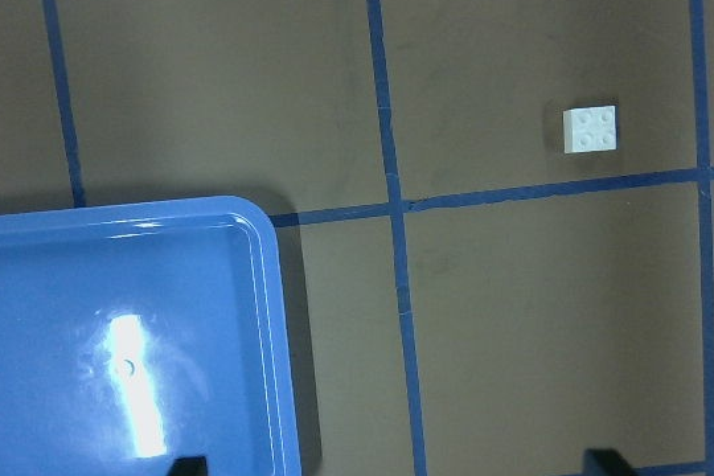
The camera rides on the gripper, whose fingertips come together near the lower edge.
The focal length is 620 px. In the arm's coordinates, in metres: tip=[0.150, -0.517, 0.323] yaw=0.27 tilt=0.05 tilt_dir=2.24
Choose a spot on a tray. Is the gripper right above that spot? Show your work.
Tray: at (103, 343)
Spot straight below the gripper: (370, 289)
Gap right in the image ≈ -0.215 m
Gap up in the image ≈ -0.040 m
Image right, in the arm's axes = (cos(yaw), sin(yaw)) = (cos(0.27), sin(0.27)) = (0.964, 0.267)
Image up, in the arm's axes = (-sin(yaw), cos(yaw)) = (-0.267, 0.964)
Move = gap right × image right + gap up × image up = -0.215 × (0.964, 0.267) + (-0.040) × (-0.267, 0.964) = (-0.197, -0.096) m
Target = tip + move = (0.150, -0.517) + (-0.197, -0.096) = (-0.047, -0.613) m
Length of the move = √((-0.197)² + (-0.096)²) = 0.219 m
Lined up (within 0.02 m)? 0.219 ≥ 0.02, so no
